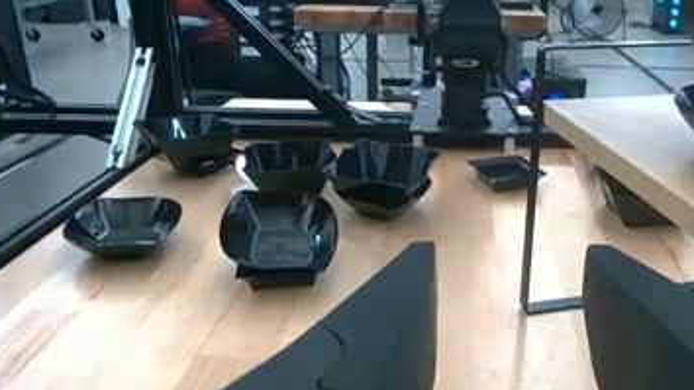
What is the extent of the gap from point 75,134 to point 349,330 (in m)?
1.021

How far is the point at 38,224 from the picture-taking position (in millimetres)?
648

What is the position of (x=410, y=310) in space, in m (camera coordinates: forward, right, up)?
(0.081, 0.008, -0.015)

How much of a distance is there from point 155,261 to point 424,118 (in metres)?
0.427

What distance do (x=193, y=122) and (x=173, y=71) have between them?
115 mm

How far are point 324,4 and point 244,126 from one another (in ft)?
5.826

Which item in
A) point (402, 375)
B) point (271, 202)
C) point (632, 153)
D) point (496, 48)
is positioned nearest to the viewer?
point (402, 375)

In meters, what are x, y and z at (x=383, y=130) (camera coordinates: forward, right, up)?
(0.859, 0.051, 0.087)

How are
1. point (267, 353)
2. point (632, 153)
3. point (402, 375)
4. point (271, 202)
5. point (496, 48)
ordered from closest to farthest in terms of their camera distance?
point (402, 375) < point (632, 153) < point (267, 353) < point (271, 202) < point (496, 48)

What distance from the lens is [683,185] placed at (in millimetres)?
256

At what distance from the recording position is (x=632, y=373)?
0.080 meters

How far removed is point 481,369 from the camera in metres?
0.399

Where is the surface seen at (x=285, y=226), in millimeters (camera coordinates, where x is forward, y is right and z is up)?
(541, -49, -25)

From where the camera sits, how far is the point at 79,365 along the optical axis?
1.417ft

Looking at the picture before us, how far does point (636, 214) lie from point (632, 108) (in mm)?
228

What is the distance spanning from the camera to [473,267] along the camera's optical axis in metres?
0.518

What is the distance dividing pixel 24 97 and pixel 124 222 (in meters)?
0.535

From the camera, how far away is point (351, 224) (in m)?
0.608

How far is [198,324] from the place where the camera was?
467mm

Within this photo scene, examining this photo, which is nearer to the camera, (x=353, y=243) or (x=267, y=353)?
(x=267, y=353)

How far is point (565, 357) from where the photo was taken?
0.401 meters

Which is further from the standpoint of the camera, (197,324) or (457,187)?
(457,187)

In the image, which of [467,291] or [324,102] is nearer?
[467,291]
